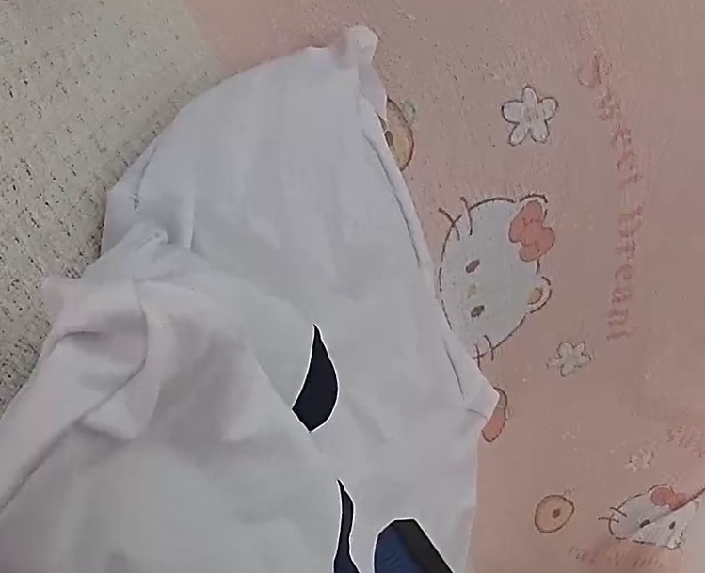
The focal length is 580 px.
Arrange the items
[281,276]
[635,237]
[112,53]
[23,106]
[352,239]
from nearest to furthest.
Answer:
[23,106], [112,53], [281,276], [352,239], [635,237]

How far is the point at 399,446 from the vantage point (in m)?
0.34

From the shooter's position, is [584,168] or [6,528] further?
[584,168]

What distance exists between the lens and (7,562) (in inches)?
3.03

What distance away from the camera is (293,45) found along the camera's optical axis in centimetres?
34.5

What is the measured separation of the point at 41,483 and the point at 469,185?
0.45 metres

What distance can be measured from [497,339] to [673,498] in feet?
1.54

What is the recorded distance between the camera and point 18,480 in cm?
7.6

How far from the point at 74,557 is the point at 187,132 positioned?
0.469ft

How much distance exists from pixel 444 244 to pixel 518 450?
31.1 centimetres

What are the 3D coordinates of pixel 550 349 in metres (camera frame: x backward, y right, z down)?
(-0.629, 0.225, 0.063)

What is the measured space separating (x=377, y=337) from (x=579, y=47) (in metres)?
0.32

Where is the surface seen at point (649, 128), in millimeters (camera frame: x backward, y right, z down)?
(-492, 292, -153)

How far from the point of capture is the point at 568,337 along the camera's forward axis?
0.62m

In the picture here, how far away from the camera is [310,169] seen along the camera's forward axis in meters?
0.29

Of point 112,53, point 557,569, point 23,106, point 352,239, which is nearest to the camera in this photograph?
point 23,106

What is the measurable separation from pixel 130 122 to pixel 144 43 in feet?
0.14

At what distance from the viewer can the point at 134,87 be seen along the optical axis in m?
0.18

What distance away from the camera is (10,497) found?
7.5 centimetres

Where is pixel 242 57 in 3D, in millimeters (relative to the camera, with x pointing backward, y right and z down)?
(-271, -48, -114)

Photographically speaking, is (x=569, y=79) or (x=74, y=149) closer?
(x=74, y=149)

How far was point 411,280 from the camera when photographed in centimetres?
43.2
